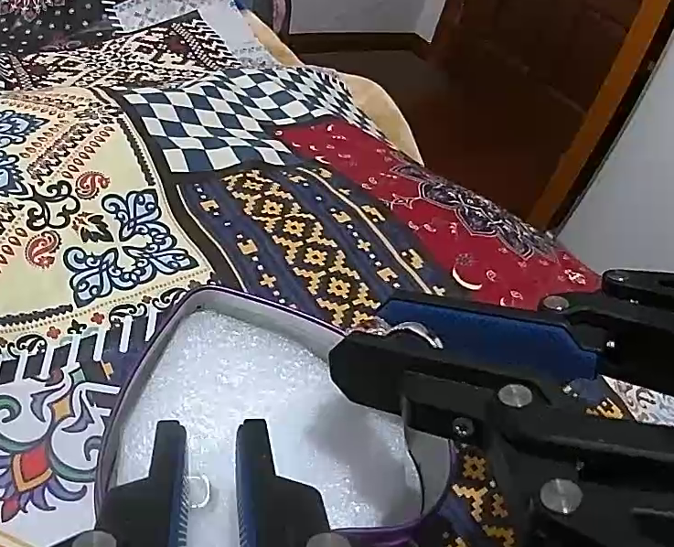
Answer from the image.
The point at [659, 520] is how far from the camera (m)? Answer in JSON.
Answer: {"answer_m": 0.073}
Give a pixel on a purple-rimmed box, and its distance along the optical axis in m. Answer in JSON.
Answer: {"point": [214, 295], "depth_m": 0.180}
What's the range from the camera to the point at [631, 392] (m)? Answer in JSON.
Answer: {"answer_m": 0.239}
